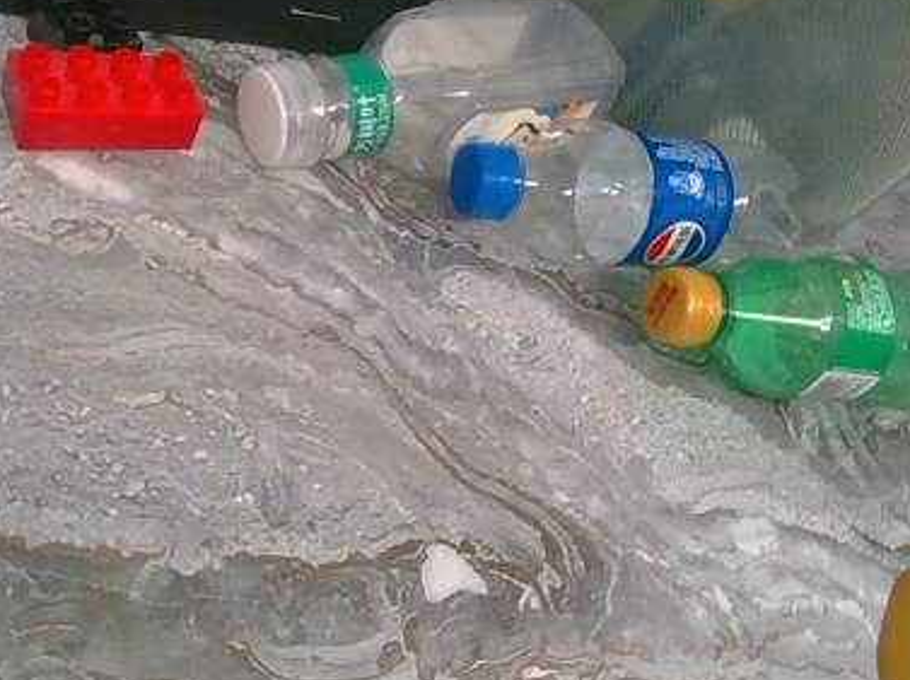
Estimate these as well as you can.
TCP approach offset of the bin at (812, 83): 34.2 cm.
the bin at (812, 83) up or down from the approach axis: Down.
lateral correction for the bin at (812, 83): Right.
